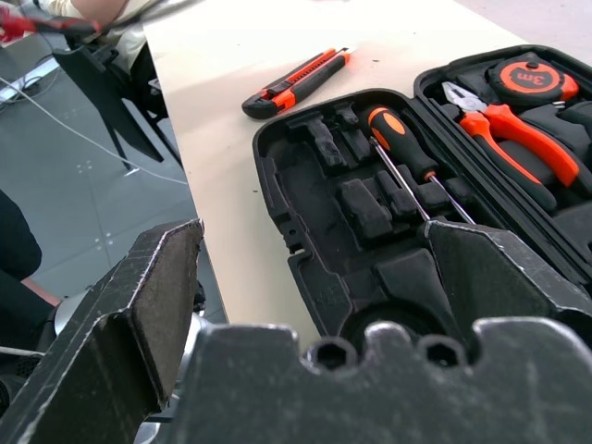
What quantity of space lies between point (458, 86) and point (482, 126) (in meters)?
0.058

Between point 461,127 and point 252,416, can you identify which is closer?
point 252,416

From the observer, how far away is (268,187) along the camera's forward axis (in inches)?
10.69

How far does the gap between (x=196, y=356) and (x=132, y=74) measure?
1126 mm

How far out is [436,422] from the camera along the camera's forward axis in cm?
3.9

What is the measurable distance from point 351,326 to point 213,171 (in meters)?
0.193

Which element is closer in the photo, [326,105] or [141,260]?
[141,260]

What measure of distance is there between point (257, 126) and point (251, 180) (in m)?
0.074

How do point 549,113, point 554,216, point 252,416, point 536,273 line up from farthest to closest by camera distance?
point 549,113, point 554,216, point 536,273, point 252,416

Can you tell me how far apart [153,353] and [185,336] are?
0.019 meters

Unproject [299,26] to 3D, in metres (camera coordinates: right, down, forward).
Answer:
(0.010, -0.254, 0.480)

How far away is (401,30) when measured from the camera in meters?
0.434

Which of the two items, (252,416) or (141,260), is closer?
(252,416)

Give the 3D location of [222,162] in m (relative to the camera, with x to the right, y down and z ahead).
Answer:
(-0.063, -0.053, 0.337)

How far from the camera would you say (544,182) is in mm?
252

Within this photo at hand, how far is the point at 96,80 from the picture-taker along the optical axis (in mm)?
958

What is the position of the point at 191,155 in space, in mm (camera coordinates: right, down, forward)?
(-96, -61, 349)

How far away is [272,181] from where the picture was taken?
0.275 metres

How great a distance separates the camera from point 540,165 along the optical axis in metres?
0.260

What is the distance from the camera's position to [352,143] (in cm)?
30.6

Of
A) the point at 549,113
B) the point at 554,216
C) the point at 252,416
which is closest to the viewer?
the point at 252,416

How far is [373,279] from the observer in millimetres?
227

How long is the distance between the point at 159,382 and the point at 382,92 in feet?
1.004
